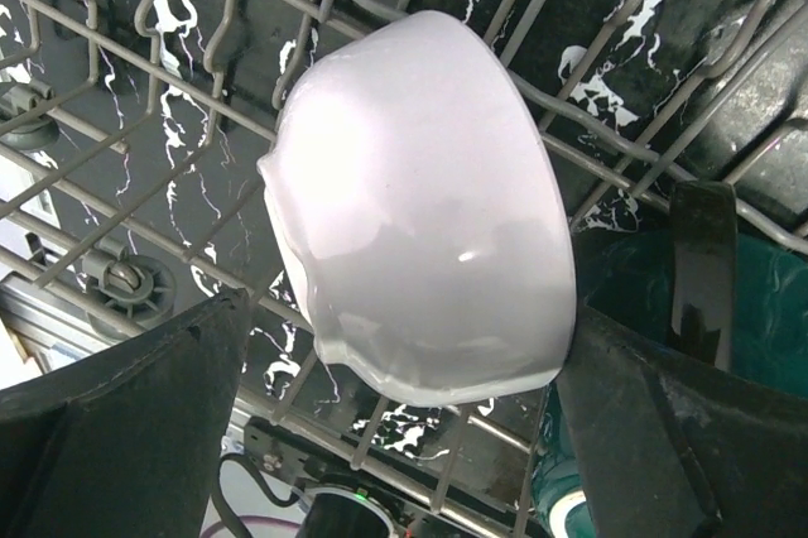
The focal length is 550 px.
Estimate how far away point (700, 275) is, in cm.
13.4
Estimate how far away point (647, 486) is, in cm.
9.0
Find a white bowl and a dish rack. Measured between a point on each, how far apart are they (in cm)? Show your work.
White bowl: pixel (415, 206), depth ≈ 11.0 cm
Dish rack: pixel (742, 57), depth ≈ 14.8 cm
Offset across the image ≈ 10.0 cm
Depth offset = 14.8 − 11.0 = 3.8 cm
Distance = √(offset across the image² + depth offset²) = √(10.0² + 3.8²) = 10.7 cm
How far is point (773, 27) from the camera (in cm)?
14.1
